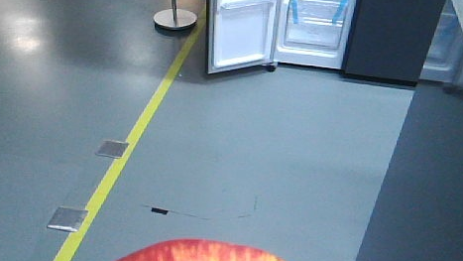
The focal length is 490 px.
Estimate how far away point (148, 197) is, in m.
1.89
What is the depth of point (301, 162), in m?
2.06
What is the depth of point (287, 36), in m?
2.62
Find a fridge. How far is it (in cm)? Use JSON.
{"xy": [276, 13], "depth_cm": 243.1}
